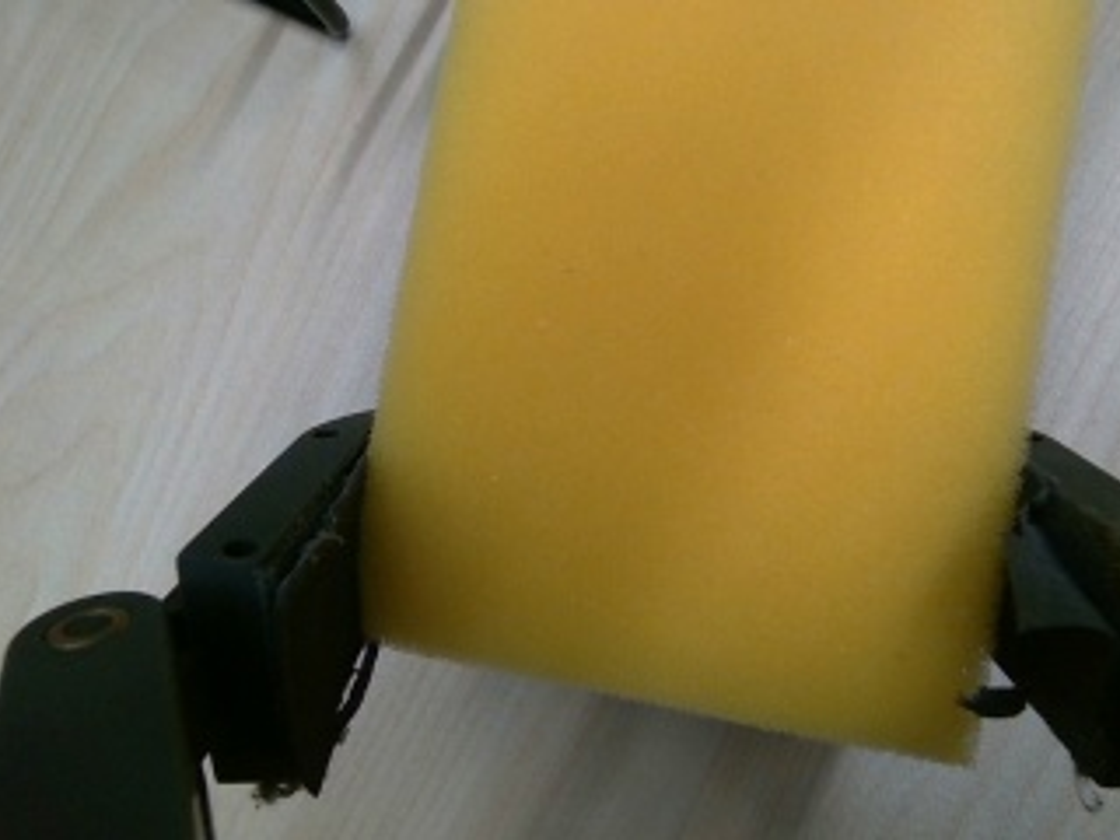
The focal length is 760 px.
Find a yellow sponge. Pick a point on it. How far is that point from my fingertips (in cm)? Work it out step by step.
Where the fingertips would meet: at (667, 470), depth ≈ 11.4 cm
Yellow sponge: at (698, 449), depth ≈ 7.7 cm
Forward = object depth - fingertip depth = 7.7 - 11.4 = -3.7 cm
Right of the fingertips ≈ 0.0 cm
Down from the fingertips ≈ -0.5 cm
Distance = sqrt(forward^2 + right^2 + down^2) = sqrt((-3.7)^2 + 0.0^2 + (-0.5)^2) = 3.7 cm
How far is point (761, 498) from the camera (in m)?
0.08
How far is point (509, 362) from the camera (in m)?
0.08
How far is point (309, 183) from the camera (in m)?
0.14
